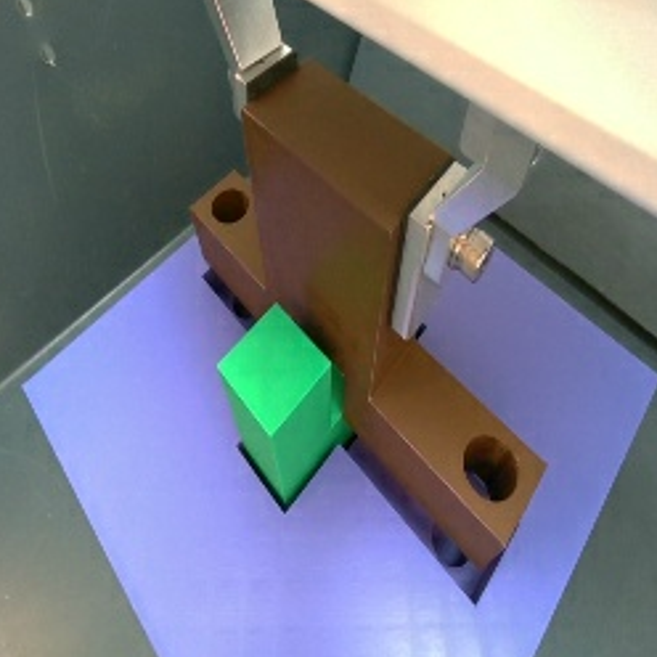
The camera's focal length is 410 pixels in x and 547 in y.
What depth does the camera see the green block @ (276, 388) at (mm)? 146
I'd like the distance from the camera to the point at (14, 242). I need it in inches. 9.6
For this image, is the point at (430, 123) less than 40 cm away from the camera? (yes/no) yes
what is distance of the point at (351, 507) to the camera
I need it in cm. 18.2
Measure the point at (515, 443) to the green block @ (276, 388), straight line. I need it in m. 0.091
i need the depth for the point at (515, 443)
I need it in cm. 15.7
